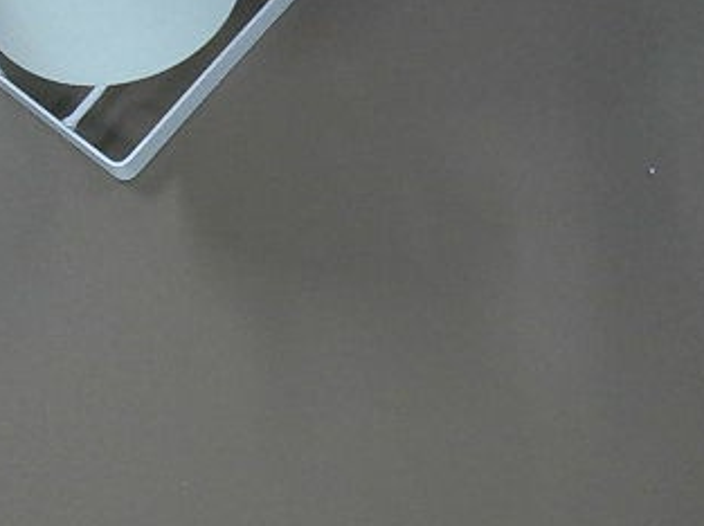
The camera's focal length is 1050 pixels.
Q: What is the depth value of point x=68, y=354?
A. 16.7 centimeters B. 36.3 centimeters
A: B
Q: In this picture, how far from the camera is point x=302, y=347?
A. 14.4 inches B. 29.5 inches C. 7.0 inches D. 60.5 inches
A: A
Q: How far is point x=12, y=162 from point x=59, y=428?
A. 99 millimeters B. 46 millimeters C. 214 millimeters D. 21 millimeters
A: A
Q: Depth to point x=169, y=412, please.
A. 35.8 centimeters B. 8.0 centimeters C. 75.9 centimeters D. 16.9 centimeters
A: A
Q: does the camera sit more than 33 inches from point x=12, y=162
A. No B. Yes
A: A
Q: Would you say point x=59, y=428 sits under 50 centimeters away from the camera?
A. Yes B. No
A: A
